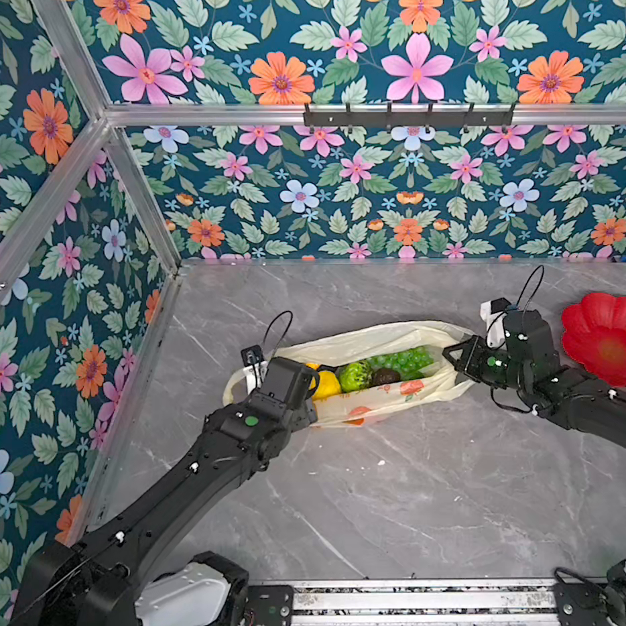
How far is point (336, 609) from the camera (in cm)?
76.7
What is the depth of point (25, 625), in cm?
41.2
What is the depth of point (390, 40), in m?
0.854
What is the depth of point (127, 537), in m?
0.444
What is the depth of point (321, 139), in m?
1.008
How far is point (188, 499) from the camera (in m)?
0.499
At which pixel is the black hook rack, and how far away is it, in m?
(389, 118), 0.935 m
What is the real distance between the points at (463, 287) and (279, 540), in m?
0.675
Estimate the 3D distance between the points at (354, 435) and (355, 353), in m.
0.170
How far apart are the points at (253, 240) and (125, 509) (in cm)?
84.1
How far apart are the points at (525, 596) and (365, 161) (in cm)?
86.1
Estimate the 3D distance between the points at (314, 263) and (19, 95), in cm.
65.7
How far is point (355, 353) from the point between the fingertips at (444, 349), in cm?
16.3
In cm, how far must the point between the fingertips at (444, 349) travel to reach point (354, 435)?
24.5
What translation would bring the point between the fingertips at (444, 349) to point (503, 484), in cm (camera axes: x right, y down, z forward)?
10.4, 24.3, -1.1
